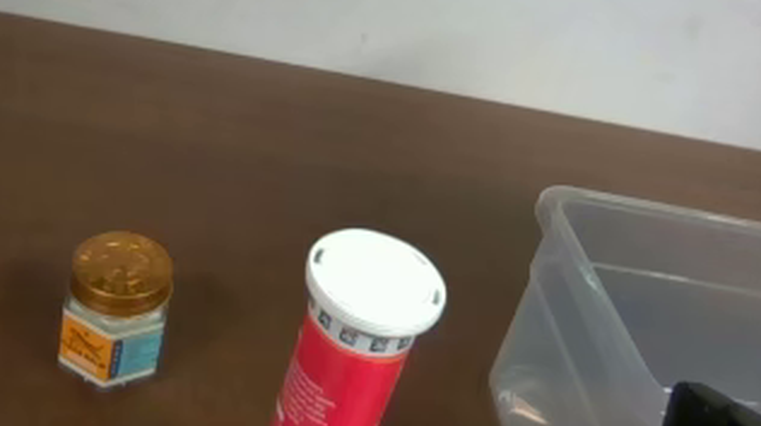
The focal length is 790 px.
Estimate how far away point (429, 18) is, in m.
0.628
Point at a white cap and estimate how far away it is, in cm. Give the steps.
Location: (372, 280)
Edges: (309, 261), (441, 305)
Size in the image = √((441 - 309)² + (305 - 261)²) = 139 px
Physical size ≈ 3.2 cm
Depth = focal length · physical size / size in the image = 790 · 3.2 / 139 = 18.2 cm
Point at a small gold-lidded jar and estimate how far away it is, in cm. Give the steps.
Location: (121, 263)
Edges: (103, 386), (129, 232)
Size in the image = √((129 - 103)² + (386 - 232)²) = 156 px
Physical size ≈ 6.1 cm
Depth = focal length · physical size / size in the image = 790 · 6.1 / 156 = 30.9 cm
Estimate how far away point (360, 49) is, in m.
0.638
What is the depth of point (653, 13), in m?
0.638
